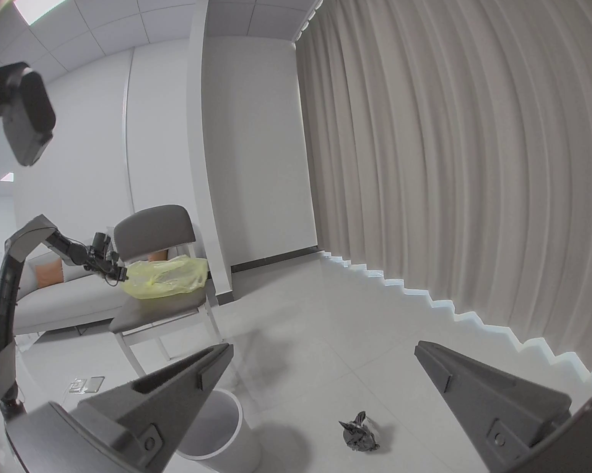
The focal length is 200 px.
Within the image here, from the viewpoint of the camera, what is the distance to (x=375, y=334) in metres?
0.904

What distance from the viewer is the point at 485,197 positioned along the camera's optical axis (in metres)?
0.679

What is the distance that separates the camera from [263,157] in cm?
220.2

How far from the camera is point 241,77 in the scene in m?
1.982

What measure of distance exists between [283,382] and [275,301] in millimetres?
767

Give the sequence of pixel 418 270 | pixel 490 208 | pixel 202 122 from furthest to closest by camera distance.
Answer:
pixel 202 122 → pixel 418 270 → pixel 490 208

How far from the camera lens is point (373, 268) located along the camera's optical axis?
1604mm

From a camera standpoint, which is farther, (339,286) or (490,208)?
(339,286)

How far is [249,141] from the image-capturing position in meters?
2.126

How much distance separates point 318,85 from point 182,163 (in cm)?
161.9

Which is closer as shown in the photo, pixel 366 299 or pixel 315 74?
pixel 366 299

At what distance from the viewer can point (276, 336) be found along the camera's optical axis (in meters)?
1.046

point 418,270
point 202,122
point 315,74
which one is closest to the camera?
point 418,270

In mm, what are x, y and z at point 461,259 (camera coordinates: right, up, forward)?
(870, -113, 833)

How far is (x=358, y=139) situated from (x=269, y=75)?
63.20 inches

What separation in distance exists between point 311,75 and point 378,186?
159.7cm

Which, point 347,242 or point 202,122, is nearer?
point 202,122

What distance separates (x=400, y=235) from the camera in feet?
4.221

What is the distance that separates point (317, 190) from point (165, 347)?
81.21 inches

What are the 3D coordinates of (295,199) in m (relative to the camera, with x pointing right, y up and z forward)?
(-0.015, 0.446, 2.388)

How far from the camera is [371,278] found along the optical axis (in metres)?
1.587

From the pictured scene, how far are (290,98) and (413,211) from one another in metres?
2.089

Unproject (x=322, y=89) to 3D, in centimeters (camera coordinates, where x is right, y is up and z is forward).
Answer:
(23.2, 152.0, 176.9)
